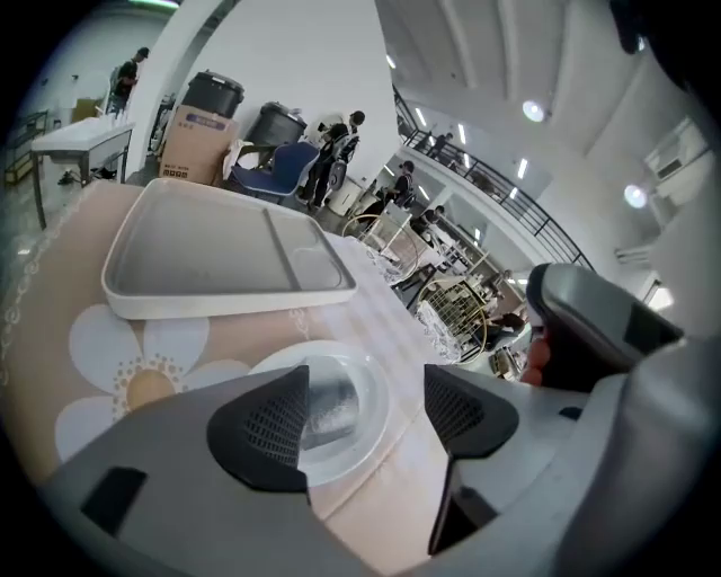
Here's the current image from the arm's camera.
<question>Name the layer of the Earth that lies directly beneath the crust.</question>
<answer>The mantle</answer>
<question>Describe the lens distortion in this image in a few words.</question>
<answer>Strong fisheye curvature with dark corners</answer>
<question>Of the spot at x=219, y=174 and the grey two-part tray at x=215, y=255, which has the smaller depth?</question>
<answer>The grey two-part tray at x=215, y=255.</answer>
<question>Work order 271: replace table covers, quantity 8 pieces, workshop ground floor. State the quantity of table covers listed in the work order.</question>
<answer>8 pieces</answer>
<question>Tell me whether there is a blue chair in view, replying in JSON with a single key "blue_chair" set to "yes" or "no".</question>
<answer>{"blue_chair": "yes"}</answer>
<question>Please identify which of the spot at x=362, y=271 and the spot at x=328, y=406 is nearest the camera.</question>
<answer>The spot at x=328, y=406.</answer>
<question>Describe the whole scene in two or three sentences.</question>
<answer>A gripper with dark, textured pads reaches over a table covered with a peach cloth that has a large white flower on it, where a divided tray and a small round dish sit. Behind it is a big white-walled indoor space with a cardboard box, a blue chair and several people in dark clothes. A railing runs along an upper level under a high, ribbed ceiling.</answer>
